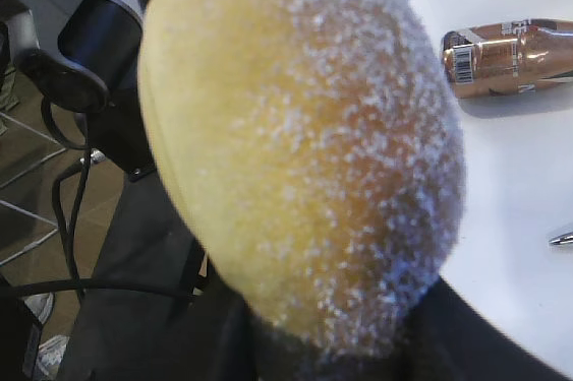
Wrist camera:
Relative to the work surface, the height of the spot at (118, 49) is 16.7 centimeters.
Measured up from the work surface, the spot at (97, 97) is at 15.2 centimeters.
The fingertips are 24.1 centimeters off the work surface.
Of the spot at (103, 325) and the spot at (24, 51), the spot at (103, 325) is lower.
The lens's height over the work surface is 34.1 centimeters.
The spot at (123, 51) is 16.2 centimeters above the work surface.
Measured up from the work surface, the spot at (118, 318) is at 0.0 centimeters.
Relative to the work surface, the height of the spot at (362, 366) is 25.9 centimeters.
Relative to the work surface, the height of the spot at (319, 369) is 26.2 centimeters.
